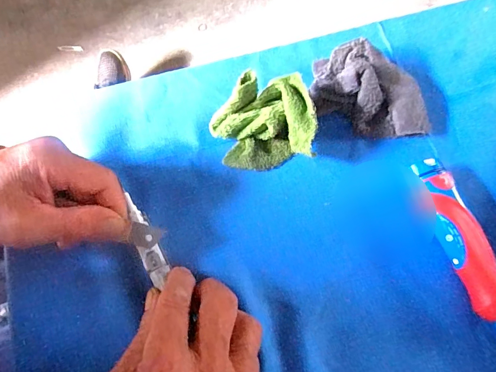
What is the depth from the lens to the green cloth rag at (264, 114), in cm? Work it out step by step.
Edge pixels: (209, 123), (317, 123)
True size across the line of sight ≈ 9.3 cm
Size in the image = 317 − 209 = 108 px
Focal length ≈ 370 px
Distance from the camera = focal length × true size / size in the image = 370 × 9.3 / 108 = 31.9 cm
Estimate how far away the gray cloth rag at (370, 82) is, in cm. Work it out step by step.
Edge pixels: (309, 92), (422, 92)
True size across the line of sight ≈ 10.3 cm
Size in the image = 422 − 309 = 113 px
Distance from the camera = focal length × true size / size in the image = 370 × 10.3 / 113 = 33.7 cm
